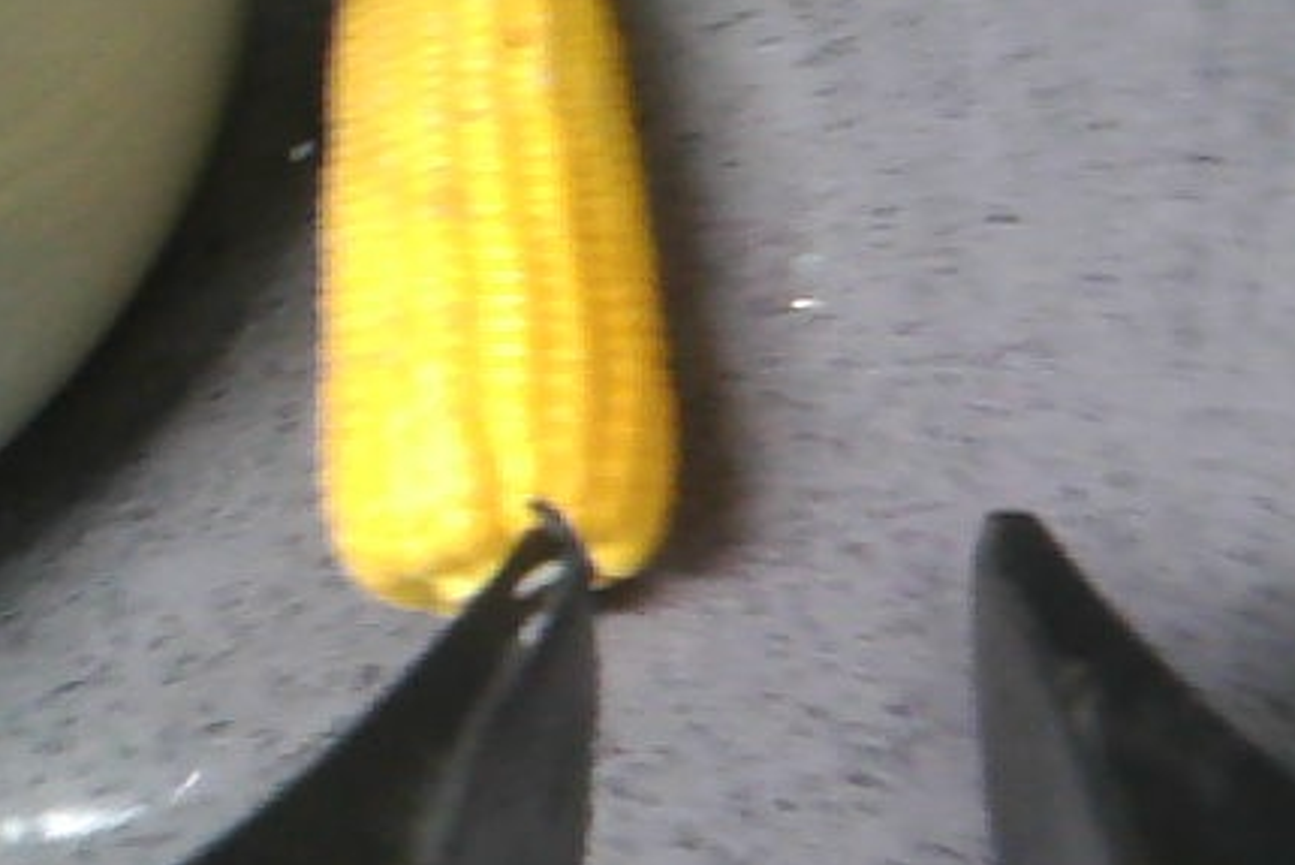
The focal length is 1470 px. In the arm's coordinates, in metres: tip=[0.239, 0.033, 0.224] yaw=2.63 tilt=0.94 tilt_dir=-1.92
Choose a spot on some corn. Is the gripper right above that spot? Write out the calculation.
Corn: at (486, 191)
Spot straight below the gripper: (953, 849)
Error right in the picture ≈ -0.057 m
Error up in the picture ≈ 0.086 m
Picture right, in the arm's axes = (cos(yaw), sin(yaw)) = (cos(2.63), sin(2.63)) = (-0.872, 0.490)
Picture up, in the arm's axes = (-sin(yaw), cos(yaw)) = (-0.490, -0.872)
Move = error right · picture right + error up · picture up = -0.057 · (-0.872, 0.490) + 0.086 · (-0.490, -0.872) = (0.008, -0.103) m
Goal = tip + move = (0.239, 0.033) + (0.008, -0.103) = (0.247, -0.070) m
Length of the move = √(0.008² + (-0.103)²) = 0.103 m
Lined up (within 0.02 m)? 0.103 ≥ 0.02, so no
